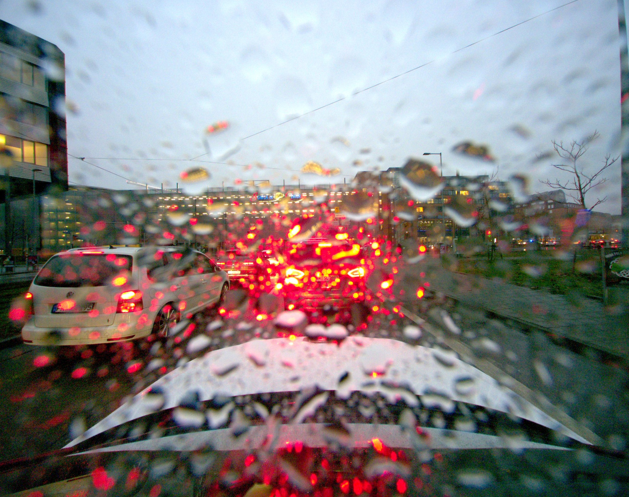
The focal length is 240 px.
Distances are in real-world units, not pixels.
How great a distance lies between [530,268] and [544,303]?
821cm

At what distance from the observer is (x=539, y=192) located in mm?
9452

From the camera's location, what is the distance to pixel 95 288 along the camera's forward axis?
3370mm

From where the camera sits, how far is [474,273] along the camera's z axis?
10.3 m

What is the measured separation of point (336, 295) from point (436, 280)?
6407 millimetres

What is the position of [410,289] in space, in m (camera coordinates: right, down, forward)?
(3.23, 1.49, 8.32)

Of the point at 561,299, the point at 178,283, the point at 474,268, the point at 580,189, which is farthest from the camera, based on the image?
the point at 474,268

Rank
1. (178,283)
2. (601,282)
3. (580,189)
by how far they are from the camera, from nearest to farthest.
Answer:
(178,283) → (601,282) → (580,189)

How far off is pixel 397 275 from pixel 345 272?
7.57 metres

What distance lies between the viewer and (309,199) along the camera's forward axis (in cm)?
2702

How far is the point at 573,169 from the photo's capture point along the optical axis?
27.9 feet

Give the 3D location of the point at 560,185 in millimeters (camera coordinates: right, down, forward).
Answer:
(9194, -2319, 8965)

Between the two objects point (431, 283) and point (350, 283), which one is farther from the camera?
point (431, 283)

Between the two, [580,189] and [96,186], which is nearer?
[96,186]

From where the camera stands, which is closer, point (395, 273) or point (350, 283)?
point (350, 283)

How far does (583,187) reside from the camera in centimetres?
840

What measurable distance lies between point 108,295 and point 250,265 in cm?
666

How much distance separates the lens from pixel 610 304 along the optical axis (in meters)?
5.12

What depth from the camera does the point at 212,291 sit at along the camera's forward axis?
5595mm

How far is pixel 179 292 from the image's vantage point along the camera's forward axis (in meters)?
4.39

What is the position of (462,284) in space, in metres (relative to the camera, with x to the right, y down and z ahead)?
(5.11, 1.30, 8.38)

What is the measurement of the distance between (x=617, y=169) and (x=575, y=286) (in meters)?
3.52

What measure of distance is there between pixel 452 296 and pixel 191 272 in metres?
6.89
